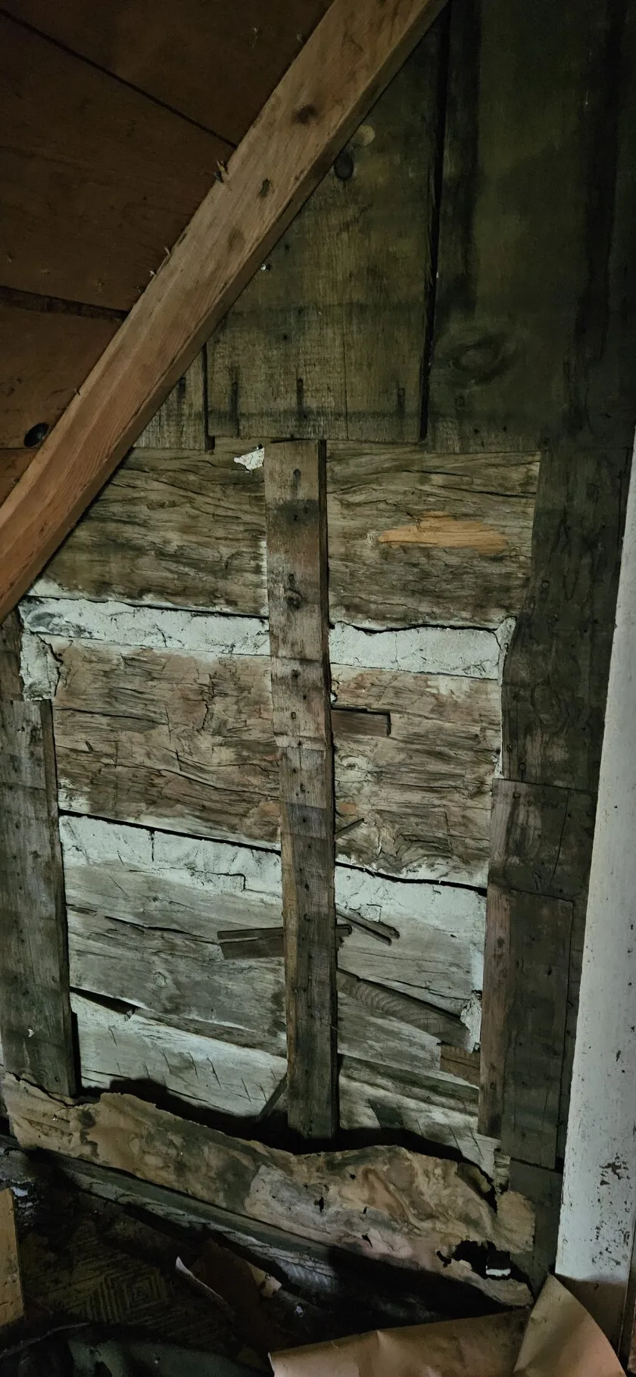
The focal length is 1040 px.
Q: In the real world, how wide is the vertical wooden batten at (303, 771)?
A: 0.09 m
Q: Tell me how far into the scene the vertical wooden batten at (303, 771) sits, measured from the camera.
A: 1.95 m
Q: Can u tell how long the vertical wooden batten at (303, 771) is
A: 1.29 m
